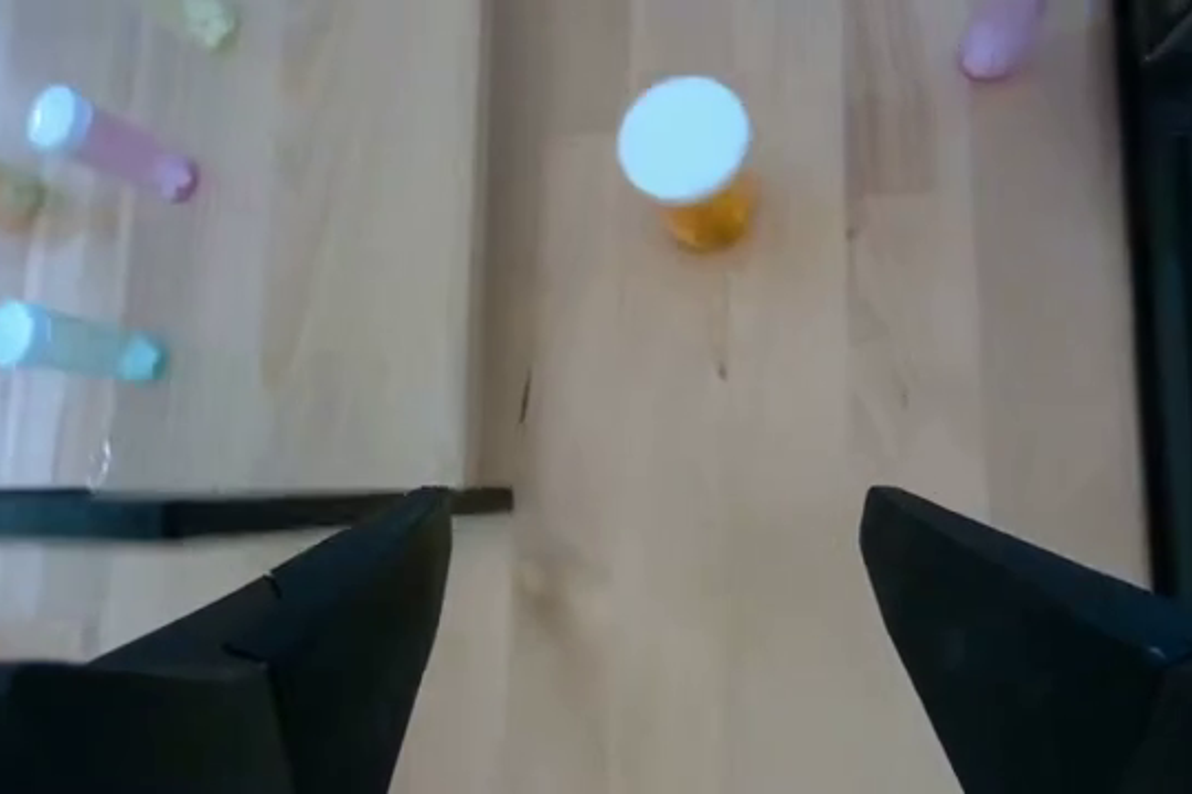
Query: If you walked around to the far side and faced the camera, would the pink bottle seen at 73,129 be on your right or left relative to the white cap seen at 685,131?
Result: right
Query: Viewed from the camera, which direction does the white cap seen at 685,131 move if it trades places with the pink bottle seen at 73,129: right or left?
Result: left
